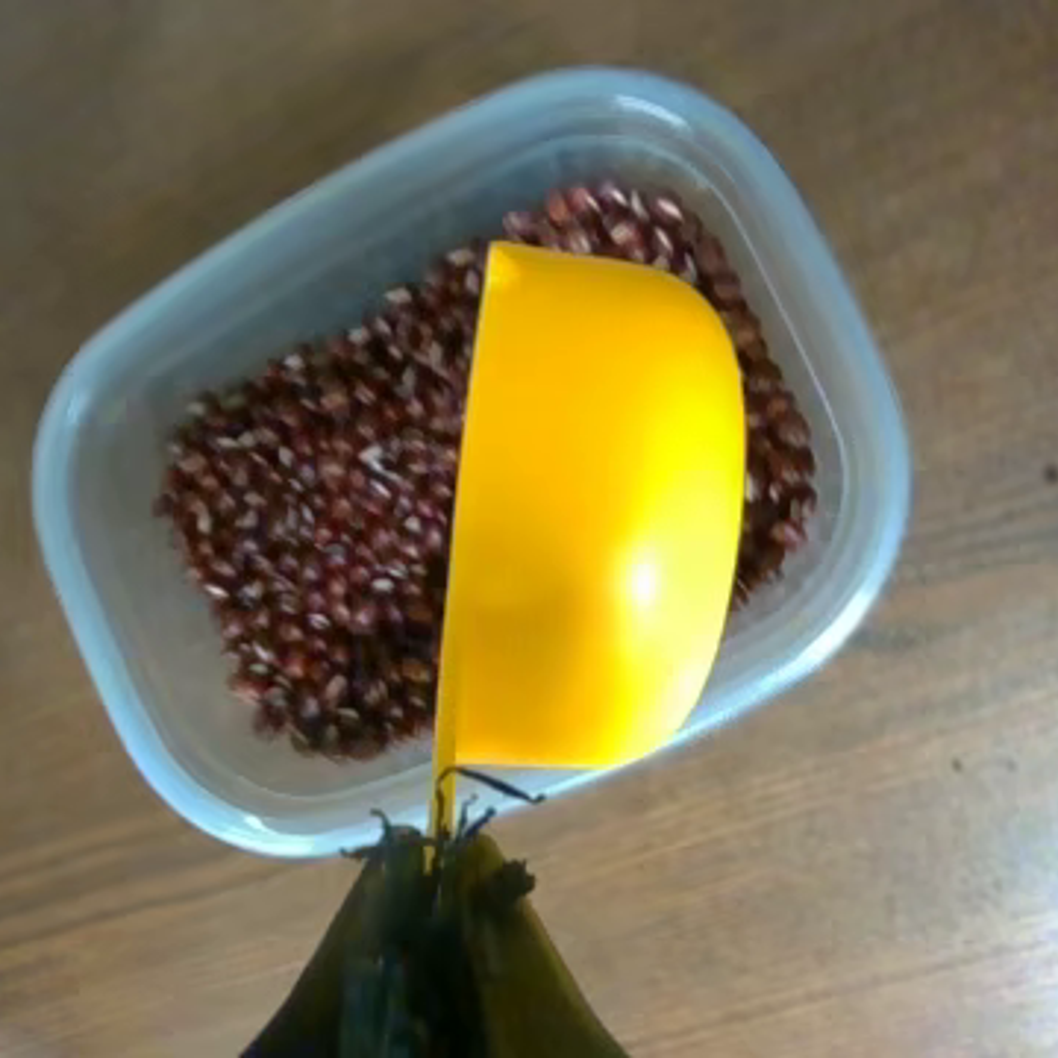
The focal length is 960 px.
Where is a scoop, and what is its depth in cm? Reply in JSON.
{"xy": [595, 530], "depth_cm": 11.2}
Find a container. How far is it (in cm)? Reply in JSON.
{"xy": [289, 280], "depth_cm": 18.9}
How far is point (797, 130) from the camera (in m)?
0.224
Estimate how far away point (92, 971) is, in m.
0.290
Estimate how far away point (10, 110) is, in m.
0.281
